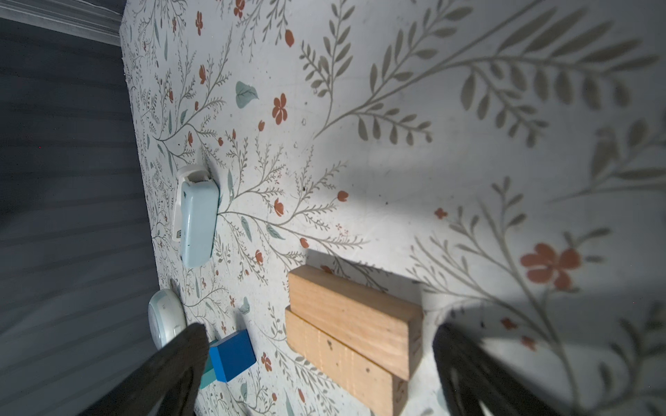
Question: what's the x/y/z offset of the pale blue-white stapler from the fingertips in mm? camera axes: x right, y down, z forward
Answer: -111, -56, 119

